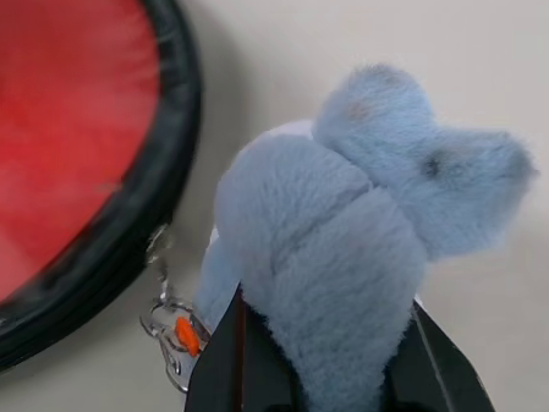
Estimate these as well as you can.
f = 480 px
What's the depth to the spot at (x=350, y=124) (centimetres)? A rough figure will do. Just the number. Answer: 8
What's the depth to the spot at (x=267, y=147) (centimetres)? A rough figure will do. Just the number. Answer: 8
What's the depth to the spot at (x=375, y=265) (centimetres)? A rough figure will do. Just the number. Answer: 6
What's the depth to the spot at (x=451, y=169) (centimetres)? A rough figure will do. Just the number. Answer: 7
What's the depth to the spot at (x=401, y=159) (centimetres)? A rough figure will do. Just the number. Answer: 7
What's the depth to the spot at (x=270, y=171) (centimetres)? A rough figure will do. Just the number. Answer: 7
